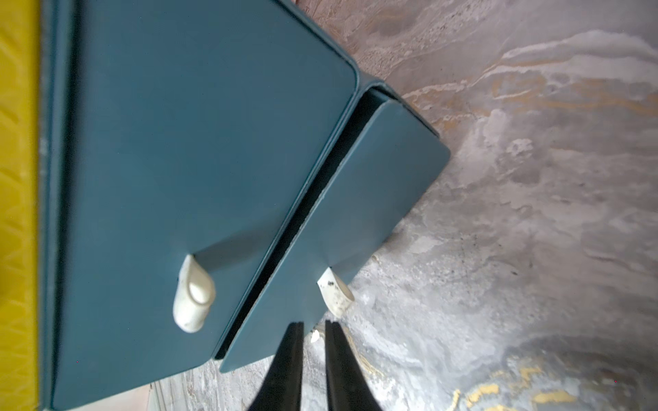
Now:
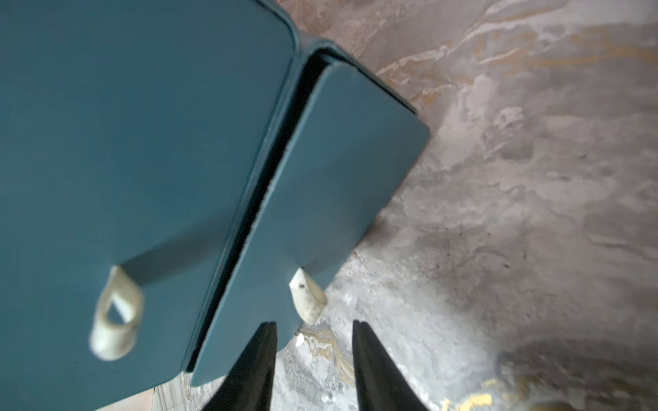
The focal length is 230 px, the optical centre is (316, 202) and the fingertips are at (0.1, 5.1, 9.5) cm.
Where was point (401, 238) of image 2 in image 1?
[419, 245]
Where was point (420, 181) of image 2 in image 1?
[439, 196]
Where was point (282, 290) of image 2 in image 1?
[311, 286]
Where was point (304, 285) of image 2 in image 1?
[334, 282]
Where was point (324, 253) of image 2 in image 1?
[350, 255]
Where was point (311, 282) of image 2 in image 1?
[339, 280]
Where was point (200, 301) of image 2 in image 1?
[240, 293]
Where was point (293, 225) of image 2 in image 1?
[331, 229]
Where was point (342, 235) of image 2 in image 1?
[367, 240]
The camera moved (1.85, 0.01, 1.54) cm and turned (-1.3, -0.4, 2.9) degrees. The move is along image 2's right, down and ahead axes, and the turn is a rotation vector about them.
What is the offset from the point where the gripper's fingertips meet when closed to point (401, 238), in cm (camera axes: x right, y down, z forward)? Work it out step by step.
Match in image 1: (419, 245)
Lens distortion: small
With the camera's turn undone = (419, 245) rotated by (1.3, 0.4, -2.9) degrees = (422, 234)
Parallax in x = 422 − 401 = 21 px
Pixels from centre = 422 − 316 = 106 px
Depth = (focal length × move right − pixels from centre × move ahead) ÷ parallax = (230 × 1.85 − 106 × 1.54) ÷ 21 = (425.5 − 163.24) ÷ 21 = 262.26 ÷ 21 = 12.5 cm
Right of the camera ≈ 4.6 cm
Down from the camera ≈ 1.8 cm
Offset = (right, down, depth) − fingertips = (4.6, 1.8, 12.5) − (0.1, 5.1, 9.5) = (4.5, -3.3, 3.0) cm
Between the fingers? no
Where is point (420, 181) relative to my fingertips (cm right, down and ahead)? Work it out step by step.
Match in image 1: (439, 196)
Lens distortion: small
With the camera's turn undone = (439, 196) rotated by (1.3, 0.4, -2.9) degrees = (441, 184)
Parallax in x = 441 − 420 = 21 px
Pixels from centre = 441 − 316 = 125 px
Depth = (focal length × move right − pixels from centre × move ahead) ÷ parallax = (230 × 1.85 − 125 × 1.54) ÷ 21 = (425.5 − 192.5) ÷ 21 = 233 ÷ 21 = 11.1 cm
Right of the camera = (x − centre x) × depth ÷ focal length = (420 − 316) × 11.1 ÷ 230 = 5.0 cm
Down from the camera = (y − centre y) × depth ÷ focal length = (181 − 202) × 11.1 ÷ 230 = -1.0 cm
Offset = (right, down, depth) − fingertips = (5.0, -1.0, 11.1) − (0.1, 5.1, 9.5) = (4.9, -6.1, 1.6) cm
Between the fingers? no
